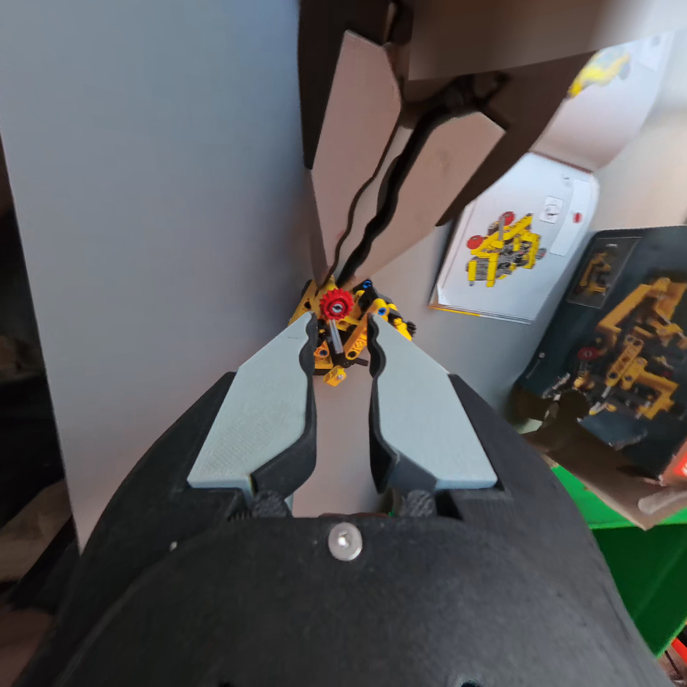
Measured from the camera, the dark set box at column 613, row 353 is 19.8 cm away.
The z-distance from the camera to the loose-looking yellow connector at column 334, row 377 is 18.1 cm.
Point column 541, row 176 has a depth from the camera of 20.1 cm.
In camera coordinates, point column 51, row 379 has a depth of 19.5 cm.
